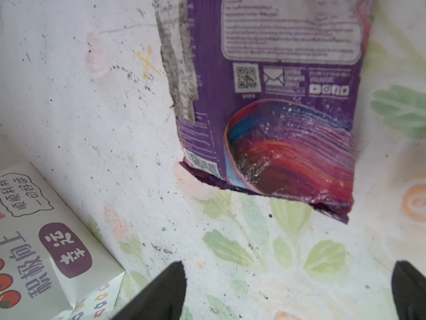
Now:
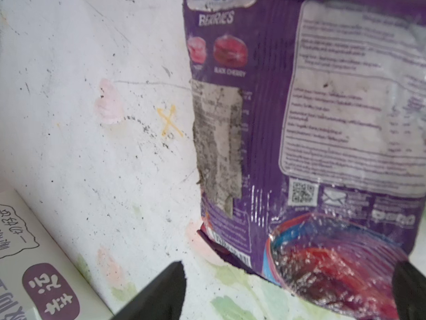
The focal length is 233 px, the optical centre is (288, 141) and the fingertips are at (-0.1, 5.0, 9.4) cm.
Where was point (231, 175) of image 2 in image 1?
[188, 77]
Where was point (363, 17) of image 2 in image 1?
out of view
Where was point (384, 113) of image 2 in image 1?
out of view
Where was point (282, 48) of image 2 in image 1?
out of view
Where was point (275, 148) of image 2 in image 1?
[217, 35]
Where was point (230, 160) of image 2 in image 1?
[184, 60]
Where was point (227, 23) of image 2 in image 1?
out of view
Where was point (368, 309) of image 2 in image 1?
[320, 194]
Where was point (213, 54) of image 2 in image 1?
out of view
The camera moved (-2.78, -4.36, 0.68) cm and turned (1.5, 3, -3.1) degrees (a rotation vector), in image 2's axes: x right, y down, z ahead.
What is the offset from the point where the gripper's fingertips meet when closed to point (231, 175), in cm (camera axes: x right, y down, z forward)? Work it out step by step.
Same point in image 1: (188, 77)
Lens distortion: small
With the camera's turn undone = (188, 77) rotated by (-1.5, -3, 3.1) degrees = (178, 76)
Parallax in y = 76 - 175 = -99 px
Pixels from centre = 76 - 141 = -65 px
Depth = (focal length * move down - pixels from centre * move ahead) / parallax = (233 * (-4.36) - (-65) * 0.68) / (-99) = (-1015.88 - (-44.2)) / (-99) = -971.68 / (-99) = 9.8 cm
Right of the camera = (x - centre x) * depth / focal length = (231 - 288) * 9.8 / 233 = -2.4 cm
Down from the camera = (y - centre y) * depth / focal length = (175 - 141) * 9.8 / 233 = 1.4 cm
From the fingertips = (right, down, depth) - fingertips = (-2.4, 1.4, 9.8) - (-0.1, 5.0, 9.4) = (-2.3, -3.6, 0.4) cm
Between the fingers? no
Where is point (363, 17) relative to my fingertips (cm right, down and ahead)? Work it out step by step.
Same point in image 1: out of view, so can't triangulate
Estimated depth: about 7.5 cm
Right of the camera: about 2.4 cm
Down from the camera: about -3.8 cm
From the fingertips = (right, down, depth) - fingertips = (2.4, -3.8, 7.5) - (-0.1, 5.0, 9.4) = (2.5, -8.8, -1.9) cm
Between the fingers? no
